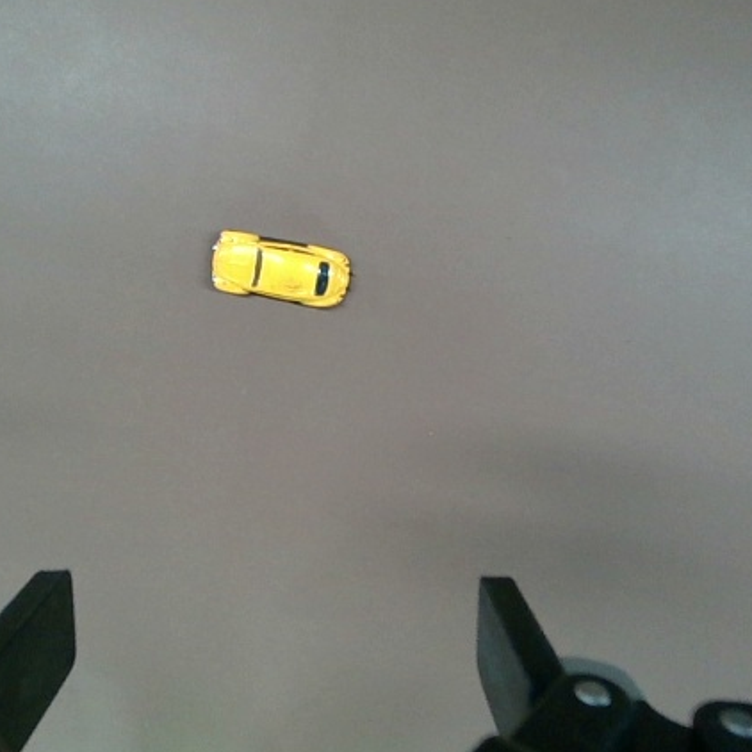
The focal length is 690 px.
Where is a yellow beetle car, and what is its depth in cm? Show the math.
Location: (253, 264)
Opposite edges: (213, 258), (350, 281)
Span in the image = sqrt((350 - 213)^2 + (281 - 258)^2) = 139 px
Actual span: about 10.7 cm
Depth = focal length * actual span / span in the image = 690 * 10.7 / 139 = 53.1 cm
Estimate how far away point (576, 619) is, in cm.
59.5
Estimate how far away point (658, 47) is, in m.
0.523
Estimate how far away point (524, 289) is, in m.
0.554
